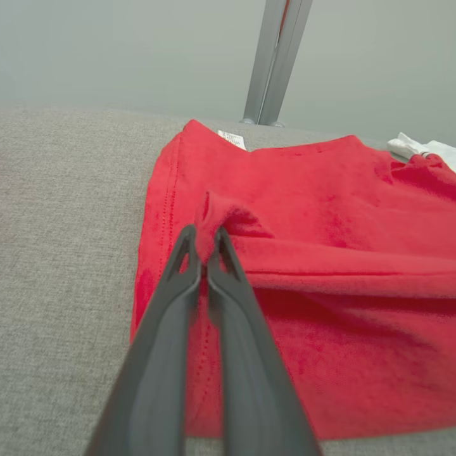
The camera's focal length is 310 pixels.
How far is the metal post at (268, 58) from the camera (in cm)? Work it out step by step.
Real size ≈ 7.6 cm
Endpoints: (254, 56), (294, 64)
Size in the image = √((294 - 254)² + (64 - 56)²) = 41 px
Distance = focal length × real size / size in the image = 310 × 7.6 / 41 = 57.5 cm
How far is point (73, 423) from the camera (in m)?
0.118
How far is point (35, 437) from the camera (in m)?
0.113
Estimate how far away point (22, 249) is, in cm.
17.5
